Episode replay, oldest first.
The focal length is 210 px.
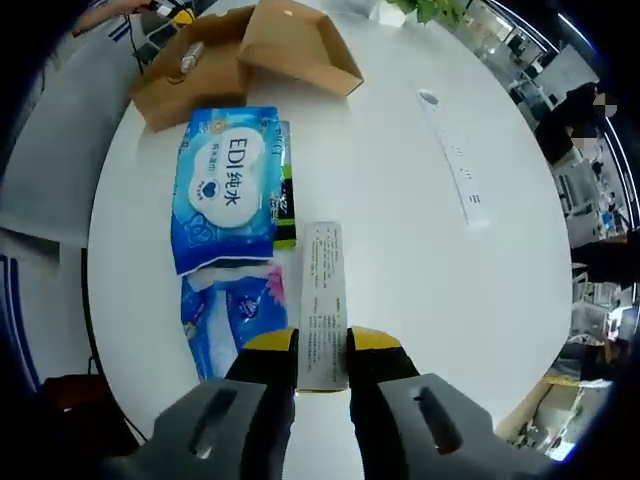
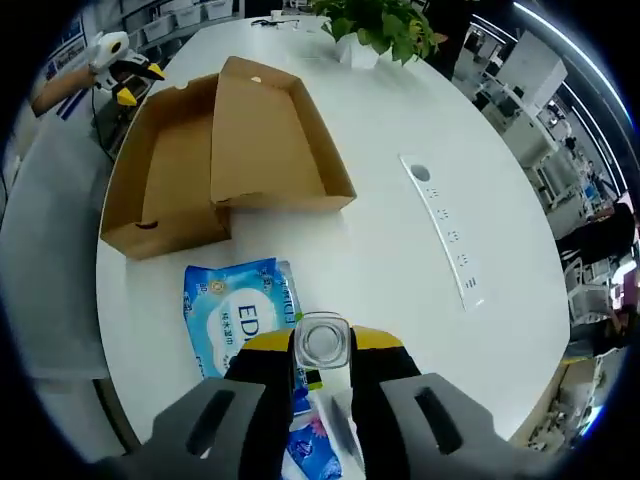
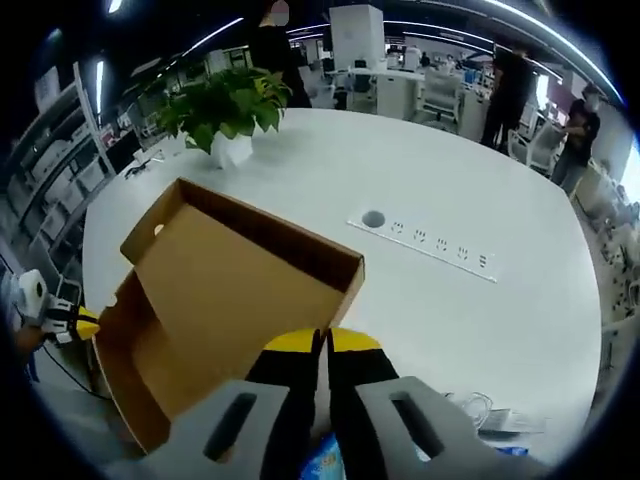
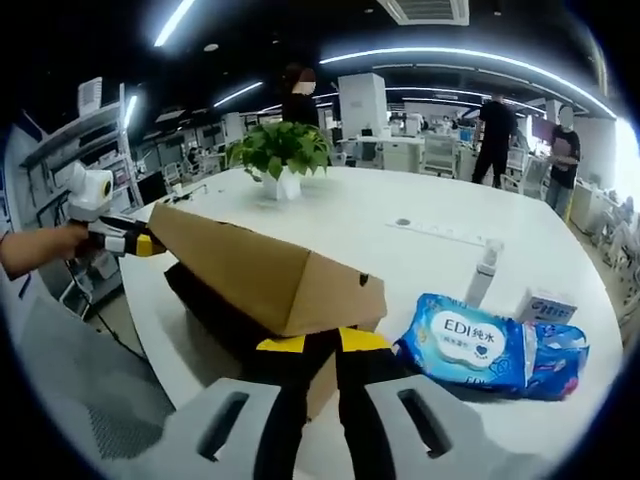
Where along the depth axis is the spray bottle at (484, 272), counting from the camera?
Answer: 20.8 cm.
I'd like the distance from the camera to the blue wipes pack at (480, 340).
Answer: 17.4 cm.
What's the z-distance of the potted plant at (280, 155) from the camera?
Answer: 64.6 cm.
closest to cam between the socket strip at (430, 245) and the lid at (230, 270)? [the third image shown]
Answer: The lid.
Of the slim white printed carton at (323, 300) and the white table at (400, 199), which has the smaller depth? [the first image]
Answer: The slim white printed carton.
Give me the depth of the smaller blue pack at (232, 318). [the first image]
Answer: 13.2 cm.
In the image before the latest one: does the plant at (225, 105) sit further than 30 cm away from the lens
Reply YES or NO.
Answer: YES.
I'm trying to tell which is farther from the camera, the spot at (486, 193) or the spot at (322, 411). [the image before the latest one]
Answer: The spot at (486, 193).
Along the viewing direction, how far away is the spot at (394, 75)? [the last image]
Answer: 414.9 cm.
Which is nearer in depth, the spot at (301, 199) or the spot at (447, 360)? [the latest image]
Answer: The spot at (447, 360).
